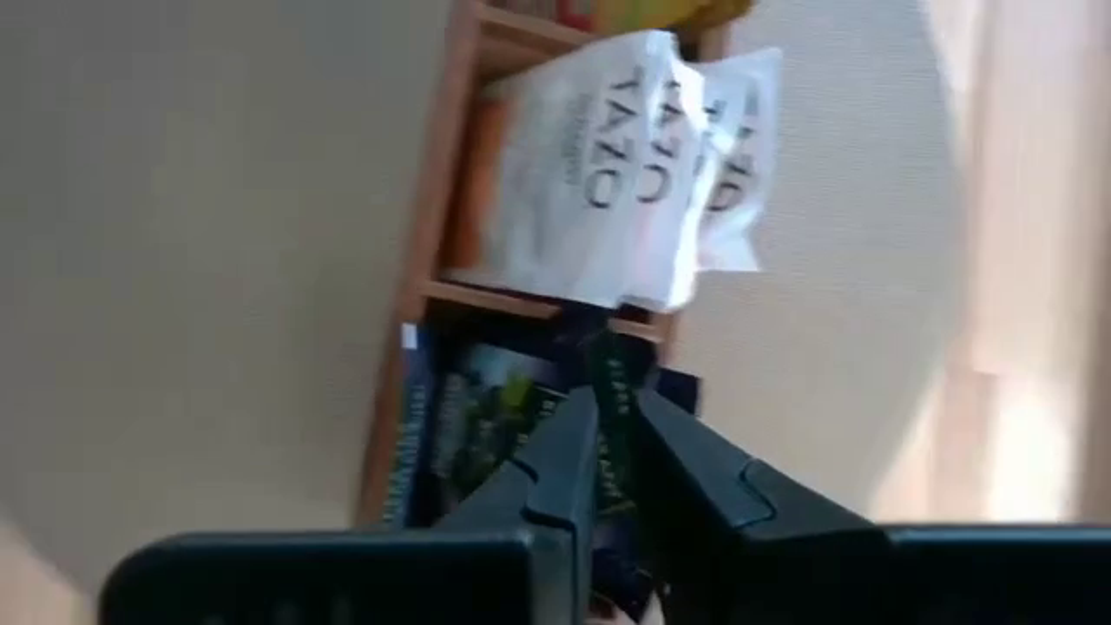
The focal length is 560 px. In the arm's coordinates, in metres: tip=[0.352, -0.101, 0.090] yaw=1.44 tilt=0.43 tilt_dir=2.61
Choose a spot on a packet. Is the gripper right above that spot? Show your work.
Packet: at (545, 233)
Where the gripper would land: (546, 374)
Gap right in the picture ≈ -0.008 m
Gap up in the picture ≈ 0.040 m
Picture right, in the arm's axes = (cos(yaw), sin(yaw)) = (cos(1.44), sin(1.44)) = (0.130, 0.991)
Picture up, in the arm's axes = (-sin(yaw), cos(yaw)) = (-0.991, 0.130)
Move = gap right × picture right + gap up × picture up = -0.008 × (0.130, 0.991) + 0.040 × (-0.991, 0.130) = (-0.041, -0.003) m
Goal = tip + move = (0.352, -0.101) + (-0.041, -0.003) = (0.311, -0.104) m
Length of the move = √((-0.041)² + (-0.003)²) = 0.041 m
Lined up (within 0.02 m)? 0.041 ≥ 0.02, so no
